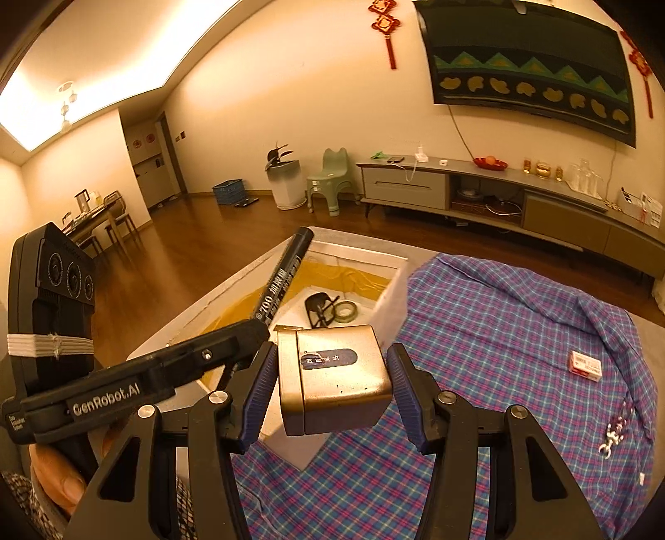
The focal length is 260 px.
So how far away from us is the point at [257, 177] in this picture?
Answer: 286 cm
I need the actual distance from the gold rectangular metal tin at [334, 376] to the point at [250, 310], not the on-screen one.
Answer: 34 cm
Depth estimate for the blue-and-pink plaid cloth at [498, 332], please.
Answer: 35 cm
Any idea how far the point at [463, 141] is from the blue-and-pink plaid cloth at [498, 332]?
Answer: 153 cm
Seen from the camera, which is farther off, the point at [207, 405] or the gold rectangular metal tin at [334, 376]?
Answer: The gold rectangular metal tin at [334, 376]
Find the real distance, not the image one, between the point at [257, 177] and the point at [136, 281].
Answer: 185 cm
